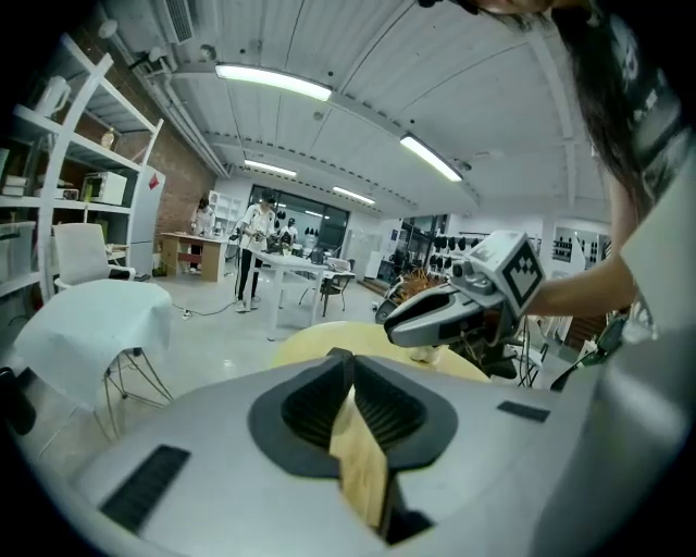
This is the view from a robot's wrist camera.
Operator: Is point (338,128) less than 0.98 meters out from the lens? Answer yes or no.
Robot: no
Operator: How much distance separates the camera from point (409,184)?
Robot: 3.38 meters
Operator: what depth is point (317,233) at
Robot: 4.71 meters
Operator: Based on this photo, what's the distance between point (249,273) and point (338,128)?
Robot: 2.54 meters
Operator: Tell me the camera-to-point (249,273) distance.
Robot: 1.84 meters
